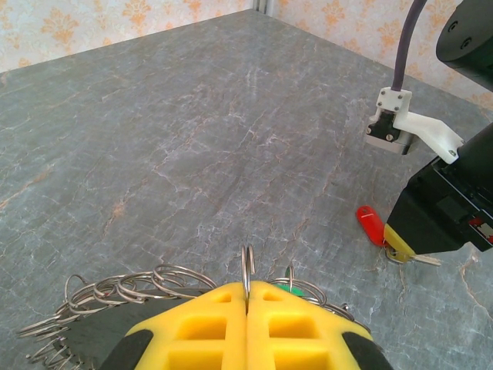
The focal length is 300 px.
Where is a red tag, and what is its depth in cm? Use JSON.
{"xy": [367, 216], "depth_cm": 31.6}
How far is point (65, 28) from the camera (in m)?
0.50
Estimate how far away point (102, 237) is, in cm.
28.0
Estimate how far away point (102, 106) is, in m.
0.42
